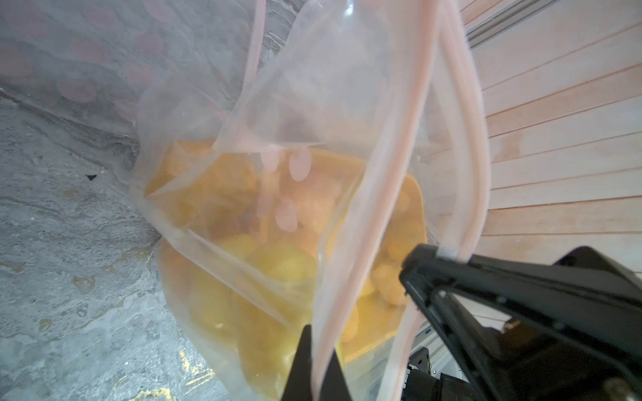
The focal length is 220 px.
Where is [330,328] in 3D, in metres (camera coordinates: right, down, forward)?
(0.006, 0.043, 0.084)

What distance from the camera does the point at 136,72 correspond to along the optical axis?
0.753 ft

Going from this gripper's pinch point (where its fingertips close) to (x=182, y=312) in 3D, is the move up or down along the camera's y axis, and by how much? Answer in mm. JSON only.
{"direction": "down", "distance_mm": 51}

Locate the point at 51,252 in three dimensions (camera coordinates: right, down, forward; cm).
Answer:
(-21.4, 3.6, 18.2)

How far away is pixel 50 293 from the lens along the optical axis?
0.586ft

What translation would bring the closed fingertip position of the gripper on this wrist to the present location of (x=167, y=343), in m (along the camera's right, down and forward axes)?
(-0.147, 0.077, 0.127)

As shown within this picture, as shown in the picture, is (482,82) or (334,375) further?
(482,82)

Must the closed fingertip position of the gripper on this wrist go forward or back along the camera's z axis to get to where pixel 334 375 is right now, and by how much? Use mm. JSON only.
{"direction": "back", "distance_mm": 29}

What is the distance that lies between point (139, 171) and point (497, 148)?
2.490ft

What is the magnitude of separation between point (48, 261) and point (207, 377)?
0.17 m

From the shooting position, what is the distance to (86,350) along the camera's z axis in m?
0.19

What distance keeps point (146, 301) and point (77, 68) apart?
0.21 metres

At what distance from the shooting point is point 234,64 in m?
0.30

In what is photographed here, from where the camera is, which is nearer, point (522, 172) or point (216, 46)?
point (216, 46)

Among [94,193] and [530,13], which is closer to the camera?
[94,193]

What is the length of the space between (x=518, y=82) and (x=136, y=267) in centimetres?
83.3

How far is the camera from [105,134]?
0.687ft

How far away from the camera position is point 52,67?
0.633ft

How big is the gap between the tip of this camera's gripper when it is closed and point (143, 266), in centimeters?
20.6

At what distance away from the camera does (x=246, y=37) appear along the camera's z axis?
0.31m

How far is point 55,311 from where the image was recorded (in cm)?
18.0

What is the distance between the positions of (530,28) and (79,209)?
0.90 m

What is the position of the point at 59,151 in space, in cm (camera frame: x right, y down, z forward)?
(-21.7, -4.3, 19.0)

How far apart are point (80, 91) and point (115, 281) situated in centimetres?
16.4

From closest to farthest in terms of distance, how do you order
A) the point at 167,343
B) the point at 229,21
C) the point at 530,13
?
1. the point at 167,343
2. the point at 229,21
3. the point at 530,13

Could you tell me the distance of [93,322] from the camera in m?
0.19

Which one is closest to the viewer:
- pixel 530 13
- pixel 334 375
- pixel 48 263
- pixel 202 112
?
pixel 334 375
